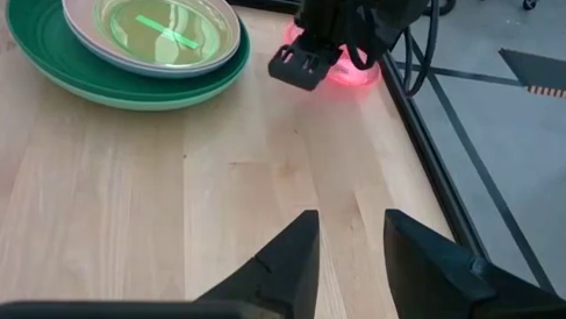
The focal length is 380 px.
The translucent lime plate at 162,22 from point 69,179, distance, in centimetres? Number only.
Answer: 21.9
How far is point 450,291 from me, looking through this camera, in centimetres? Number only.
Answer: 6.2
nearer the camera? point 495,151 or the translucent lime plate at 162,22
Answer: translucent lime plate at 162,22
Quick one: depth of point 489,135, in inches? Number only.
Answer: 81.0
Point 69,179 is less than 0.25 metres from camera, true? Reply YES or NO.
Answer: NO
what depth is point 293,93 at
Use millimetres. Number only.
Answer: 507
